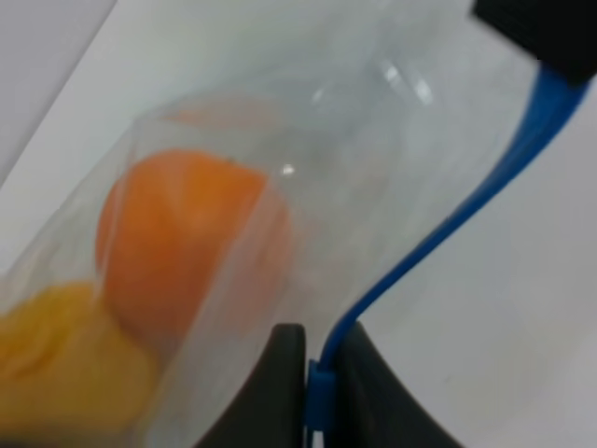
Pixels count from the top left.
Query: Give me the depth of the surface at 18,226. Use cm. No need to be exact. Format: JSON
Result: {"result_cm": 32}
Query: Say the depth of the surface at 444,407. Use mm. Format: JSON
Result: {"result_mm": 181}
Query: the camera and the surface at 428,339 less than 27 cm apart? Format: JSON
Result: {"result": true}
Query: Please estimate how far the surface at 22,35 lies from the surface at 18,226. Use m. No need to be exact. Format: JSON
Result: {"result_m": 0.13}
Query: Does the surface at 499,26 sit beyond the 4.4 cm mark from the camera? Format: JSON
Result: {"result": true}
